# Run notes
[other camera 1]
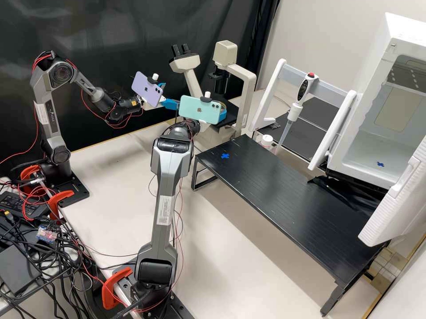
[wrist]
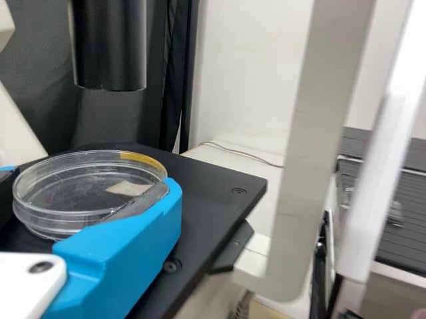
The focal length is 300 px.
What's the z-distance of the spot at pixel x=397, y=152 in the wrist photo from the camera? 183 mm
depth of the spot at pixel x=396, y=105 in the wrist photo 180 mm
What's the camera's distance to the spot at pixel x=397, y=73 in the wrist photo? 180 mm
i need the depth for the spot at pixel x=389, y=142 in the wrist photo 183 mm
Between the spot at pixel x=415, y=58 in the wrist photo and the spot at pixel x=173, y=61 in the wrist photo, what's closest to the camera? the spot at pixel x=415, y=58 in the wrist photo
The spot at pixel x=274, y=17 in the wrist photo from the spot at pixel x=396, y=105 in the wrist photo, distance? 817 mm
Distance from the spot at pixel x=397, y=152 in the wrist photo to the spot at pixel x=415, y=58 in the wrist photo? 55 mm
